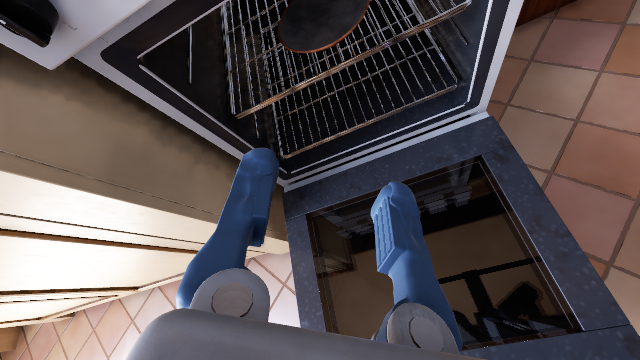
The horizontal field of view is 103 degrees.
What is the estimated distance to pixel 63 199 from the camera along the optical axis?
0.307m

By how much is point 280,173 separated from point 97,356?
1153 millimetres

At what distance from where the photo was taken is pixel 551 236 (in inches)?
16.97

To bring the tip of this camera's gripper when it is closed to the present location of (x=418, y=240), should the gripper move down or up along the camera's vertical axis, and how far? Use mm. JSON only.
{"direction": "down", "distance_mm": 21}

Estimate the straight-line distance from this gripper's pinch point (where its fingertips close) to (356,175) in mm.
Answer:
495

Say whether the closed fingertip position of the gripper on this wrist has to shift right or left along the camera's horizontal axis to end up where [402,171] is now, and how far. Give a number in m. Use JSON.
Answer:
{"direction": "right", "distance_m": 0.181}

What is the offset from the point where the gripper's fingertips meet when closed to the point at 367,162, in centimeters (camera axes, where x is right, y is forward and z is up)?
(11.0, 48.9, 4.5)

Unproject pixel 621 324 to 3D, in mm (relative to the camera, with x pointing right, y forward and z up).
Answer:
(433, 366, -208)

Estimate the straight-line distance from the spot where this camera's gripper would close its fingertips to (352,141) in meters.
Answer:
0.528

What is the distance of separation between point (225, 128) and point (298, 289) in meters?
0.373

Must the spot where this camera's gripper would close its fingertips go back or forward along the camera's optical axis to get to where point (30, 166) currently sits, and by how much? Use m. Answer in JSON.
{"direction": "forward", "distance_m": 0.141}

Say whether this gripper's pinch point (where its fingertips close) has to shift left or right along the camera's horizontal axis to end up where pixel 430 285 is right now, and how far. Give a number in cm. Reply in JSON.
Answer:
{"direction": "right", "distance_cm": 3.2}

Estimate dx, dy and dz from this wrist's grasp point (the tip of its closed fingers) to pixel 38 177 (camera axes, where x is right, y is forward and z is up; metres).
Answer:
(-0.299, 0.144, 0.005)

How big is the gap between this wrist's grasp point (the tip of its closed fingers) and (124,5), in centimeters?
27.1

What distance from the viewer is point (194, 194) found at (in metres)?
0.463

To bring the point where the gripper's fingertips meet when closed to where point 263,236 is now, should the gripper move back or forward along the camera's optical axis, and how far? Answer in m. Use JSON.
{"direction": "back", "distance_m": 0.030}

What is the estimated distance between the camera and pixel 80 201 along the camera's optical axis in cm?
31.9

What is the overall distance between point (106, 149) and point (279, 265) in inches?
25.30

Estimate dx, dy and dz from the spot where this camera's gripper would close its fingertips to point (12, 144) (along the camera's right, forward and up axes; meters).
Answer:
(-0.314, 0.134, 0.038)

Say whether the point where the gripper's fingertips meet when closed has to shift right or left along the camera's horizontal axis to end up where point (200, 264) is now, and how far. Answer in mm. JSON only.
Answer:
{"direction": "left", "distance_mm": 35}
